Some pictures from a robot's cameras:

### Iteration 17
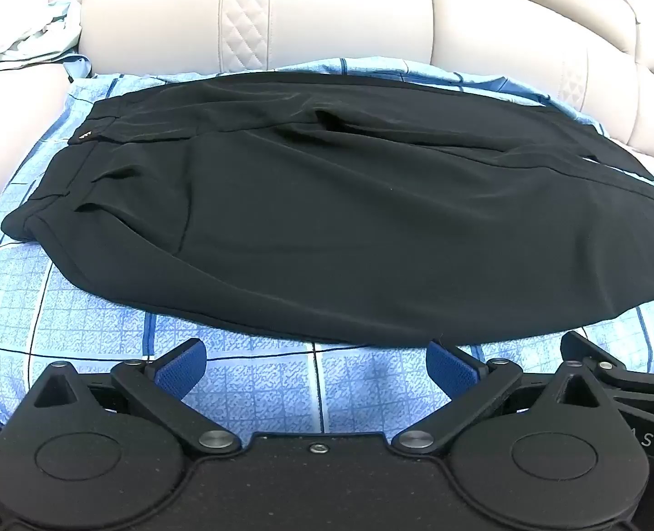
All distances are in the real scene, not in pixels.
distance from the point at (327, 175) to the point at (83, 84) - 0.472 m

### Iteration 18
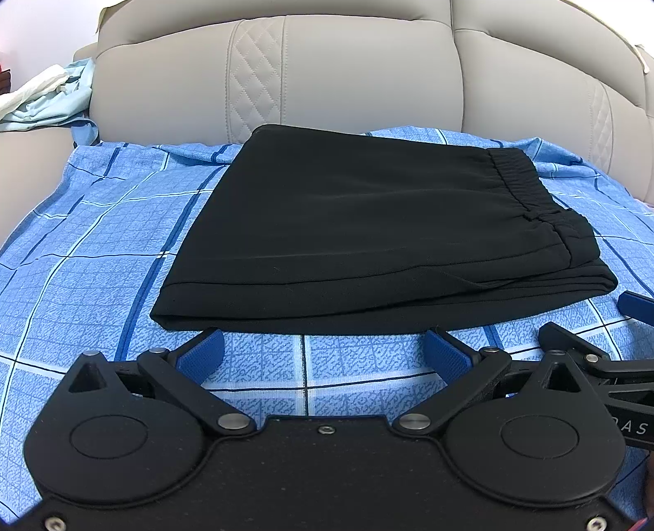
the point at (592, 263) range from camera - 0.173 m
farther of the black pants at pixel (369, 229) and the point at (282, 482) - the black pants at pixel (369, 229)
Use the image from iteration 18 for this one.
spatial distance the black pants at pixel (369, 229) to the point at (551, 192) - 0.307 m
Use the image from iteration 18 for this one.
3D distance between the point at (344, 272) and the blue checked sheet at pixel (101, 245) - 0.216 m
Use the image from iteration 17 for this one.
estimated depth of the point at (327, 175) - 0.262 m
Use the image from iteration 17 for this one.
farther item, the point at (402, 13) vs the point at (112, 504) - the point at (402, 13)
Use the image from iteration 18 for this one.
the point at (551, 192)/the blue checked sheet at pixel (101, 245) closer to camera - the blue checked sheet at pixel (101, 245)
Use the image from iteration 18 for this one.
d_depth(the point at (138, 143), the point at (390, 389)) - 0.275 m
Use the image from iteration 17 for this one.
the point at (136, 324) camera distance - 0.202 m
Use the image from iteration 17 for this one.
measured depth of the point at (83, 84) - 0.390 m
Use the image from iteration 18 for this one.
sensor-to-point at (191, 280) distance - 0.155 m
